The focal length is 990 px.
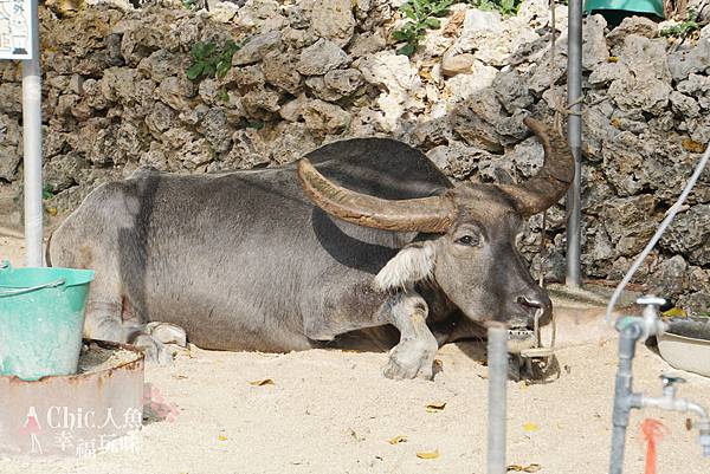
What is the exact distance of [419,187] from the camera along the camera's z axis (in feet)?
16.9

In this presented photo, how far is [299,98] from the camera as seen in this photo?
25.0ft

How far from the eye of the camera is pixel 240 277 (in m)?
5.24

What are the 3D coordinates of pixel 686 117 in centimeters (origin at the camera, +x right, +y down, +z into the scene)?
(203, -73, 607)

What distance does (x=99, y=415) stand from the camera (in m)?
3.43

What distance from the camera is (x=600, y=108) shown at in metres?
6.38

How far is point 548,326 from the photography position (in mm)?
4664

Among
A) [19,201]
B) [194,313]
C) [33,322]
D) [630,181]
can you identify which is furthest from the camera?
[19,201]

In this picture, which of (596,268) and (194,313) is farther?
(596,268)

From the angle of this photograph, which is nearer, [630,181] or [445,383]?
[445,383]

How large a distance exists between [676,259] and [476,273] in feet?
6.84

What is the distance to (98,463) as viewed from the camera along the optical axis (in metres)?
3.34

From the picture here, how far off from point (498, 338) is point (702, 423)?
0.50m

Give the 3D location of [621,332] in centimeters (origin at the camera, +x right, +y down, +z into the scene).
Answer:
(61, 22, 225)

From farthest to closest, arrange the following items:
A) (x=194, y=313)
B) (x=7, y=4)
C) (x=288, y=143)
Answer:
1. (x=288, y=143)
2. (x=194, y=313)
3. (x=7, y=4)

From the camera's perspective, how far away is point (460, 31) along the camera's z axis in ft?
23.9

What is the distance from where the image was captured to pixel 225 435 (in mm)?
3676

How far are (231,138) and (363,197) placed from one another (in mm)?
3731

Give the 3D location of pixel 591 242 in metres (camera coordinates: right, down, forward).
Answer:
(1.53, 0.04, 6.43)

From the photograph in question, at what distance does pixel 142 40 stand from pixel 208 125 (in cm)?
113

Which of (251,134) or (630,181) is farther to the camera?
(251,134)

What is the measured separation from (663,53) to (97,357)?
4126 mm

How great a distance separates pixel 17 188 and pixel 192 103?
216cm
